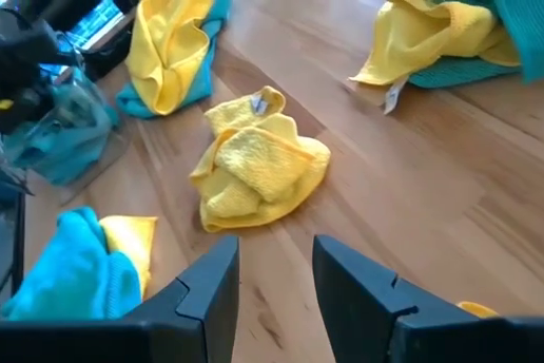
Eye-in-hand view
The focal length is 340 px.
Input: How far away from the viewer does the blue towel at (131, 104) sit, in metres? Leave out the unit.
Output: 0.503
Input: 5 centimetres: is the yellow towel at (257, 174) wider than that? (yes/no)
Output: Yes
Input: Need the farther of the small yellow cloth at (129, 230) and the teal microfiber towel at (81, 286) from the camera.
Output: small yellow cloth
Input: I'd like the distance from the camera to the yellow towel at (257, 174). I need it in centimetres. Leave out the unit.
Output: 28.3
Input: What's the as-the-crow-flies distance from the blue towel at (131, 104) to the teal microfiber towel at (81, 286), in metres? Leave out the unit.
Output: 0.294
